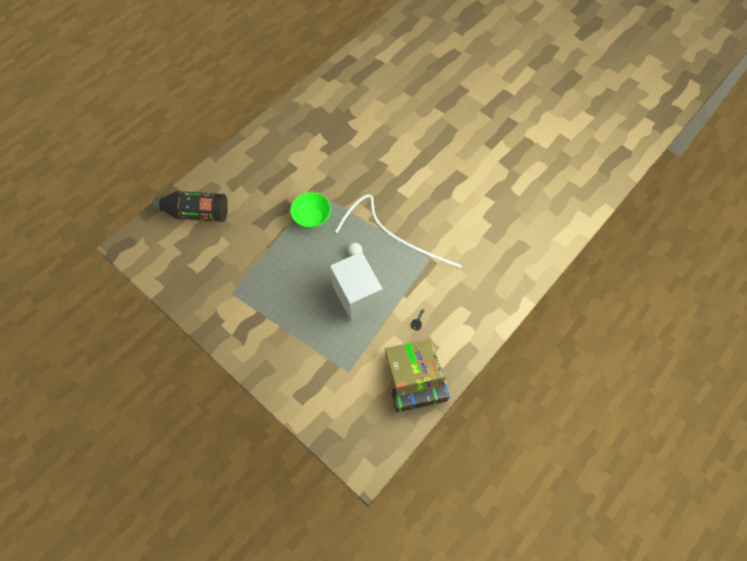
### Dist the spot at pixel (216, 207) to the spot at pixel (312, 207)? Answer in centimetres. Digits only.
19.6

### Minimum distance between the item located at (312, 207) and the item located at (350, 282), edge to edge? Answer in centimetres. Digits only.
12.1

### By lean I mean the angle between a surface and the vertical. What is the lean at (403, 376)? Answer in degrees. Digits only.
63

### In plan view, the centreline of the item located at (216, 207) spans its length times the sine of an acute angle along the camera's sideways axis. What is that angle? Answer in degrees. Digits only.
86

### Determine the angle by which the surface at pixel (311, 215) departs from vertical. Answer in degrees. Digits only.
89

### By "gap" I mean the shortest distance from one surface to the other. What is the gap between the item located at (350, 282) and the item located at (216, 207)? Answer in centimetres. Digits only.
26.7

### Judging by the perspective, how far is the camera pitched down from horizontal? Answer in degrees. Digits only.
65

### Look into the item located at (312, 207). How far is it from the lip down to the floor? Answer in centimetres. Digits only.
3.0

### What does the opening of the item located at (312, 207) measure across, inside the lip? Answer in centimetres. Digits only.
8.0

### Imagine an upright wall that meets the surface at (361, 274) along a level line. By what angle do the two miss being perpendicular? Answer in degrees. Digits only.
0

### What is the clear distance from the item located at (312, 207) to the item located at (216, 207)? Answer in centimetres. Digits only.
14.0

